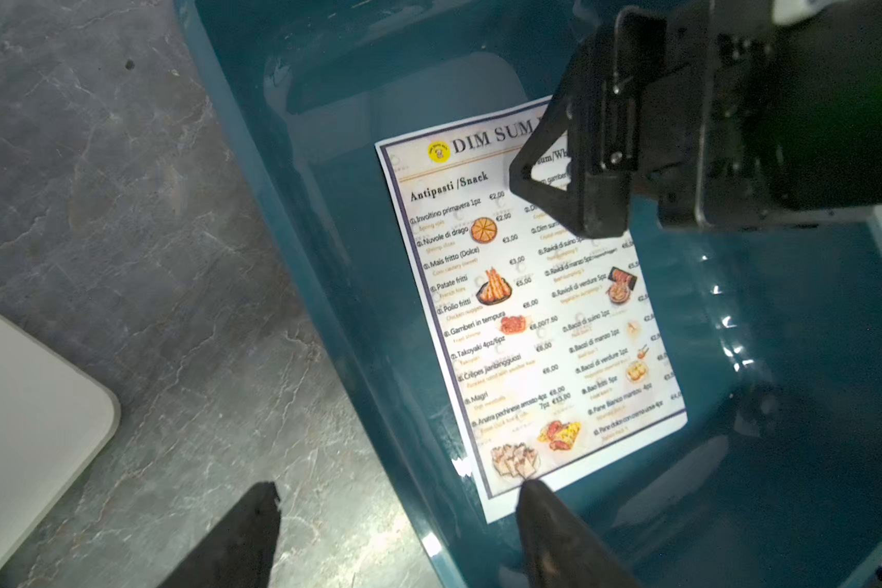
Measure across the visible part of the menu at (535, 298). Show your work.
Actual size ≈ 20.7 cm
Edge pixels: (481, 116), (588, 474)
Size in the image = √((588 - 481)² + (474 - 116)²) = 374 px
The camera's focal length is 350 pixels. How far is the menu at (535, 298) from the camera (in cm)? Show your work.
Depth = focal length · actual size / size in the image = 350 · 20.7 / 374 = 19.4 cm
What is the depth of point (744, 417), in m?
0.209
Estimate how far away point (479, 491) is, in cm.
19.2
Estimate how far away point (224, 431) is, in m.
0.182
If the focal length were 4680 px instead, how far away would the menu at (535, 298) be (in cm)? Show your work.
Depth = focal length · actual size / size in the image = 4680 · 20.7 / 374 = 259.0 cm
